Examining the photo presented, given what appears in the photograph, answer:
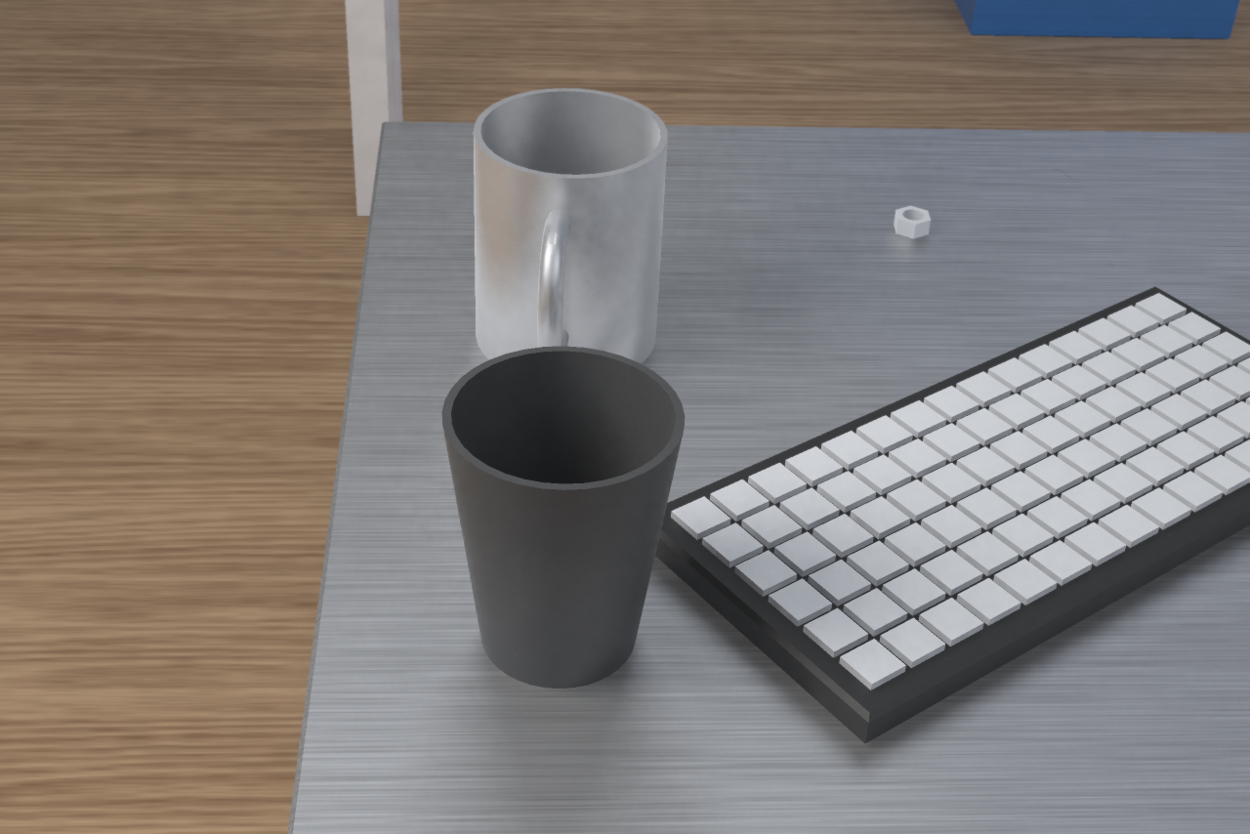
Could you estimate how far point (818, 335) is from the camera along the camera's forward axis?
807 millimetres

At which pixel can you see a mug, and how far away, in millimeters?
(568, 223), 710 millimeters

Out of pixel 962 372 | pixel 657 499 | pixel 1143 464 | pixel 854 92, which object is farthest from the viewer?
pixel 854 92

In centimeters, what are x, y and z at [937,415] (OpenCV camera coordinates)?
(12.8, -0.1, 73.2)

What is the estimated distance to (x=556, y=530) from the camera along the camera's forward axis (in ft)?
1.857

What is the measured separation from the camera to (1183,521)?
687mm

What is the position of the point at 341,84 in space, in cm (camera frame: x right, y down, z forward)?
(-38.6, -45.2, 243.0)

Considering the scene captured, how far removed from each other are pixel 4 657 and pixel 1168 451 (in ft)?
3.661

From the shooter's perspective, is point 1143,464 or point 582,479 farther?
point 1143,464

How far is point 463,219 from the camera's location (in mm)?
878

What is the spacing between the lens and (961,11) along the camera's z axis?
269.1 centimetres

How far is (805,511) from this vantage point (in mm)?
678

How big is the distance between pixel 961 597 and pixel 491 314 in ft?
0.794

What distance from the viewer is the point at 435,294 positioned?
82.2cm

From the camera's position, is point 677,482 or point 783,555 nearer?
point 783,555

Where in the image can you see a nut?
(912, 222)

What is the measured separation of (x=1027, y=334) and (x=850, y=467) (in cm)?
15.6

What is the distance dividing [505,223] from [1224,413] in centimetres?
30.8

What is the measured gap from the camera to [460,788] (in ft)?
1.910
